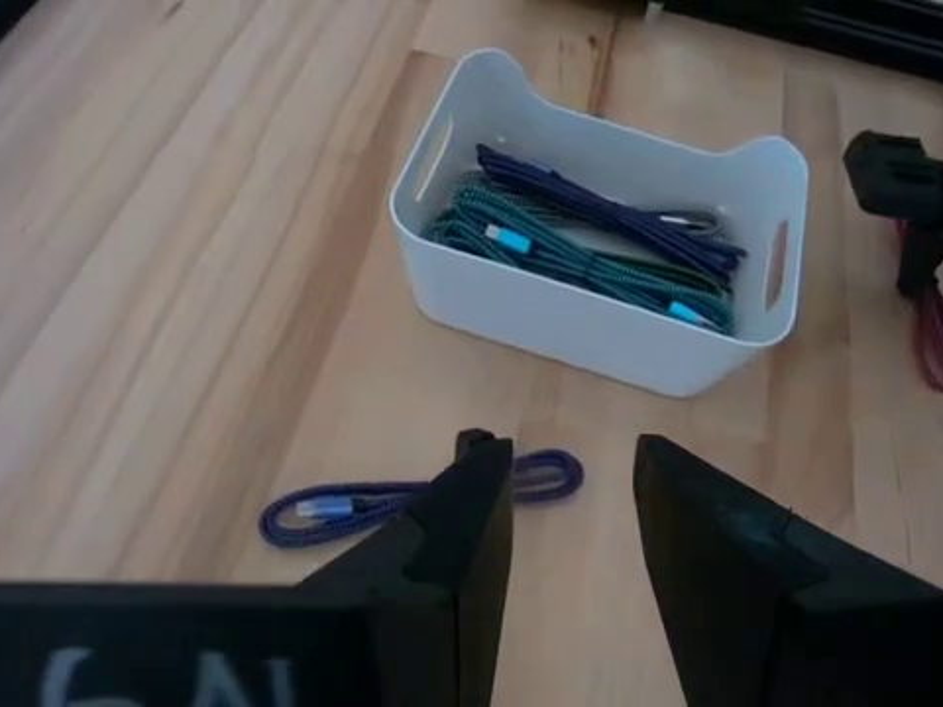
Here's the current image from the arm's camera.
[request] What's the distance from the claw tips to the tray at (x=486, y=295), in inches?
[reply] 8.1 inches
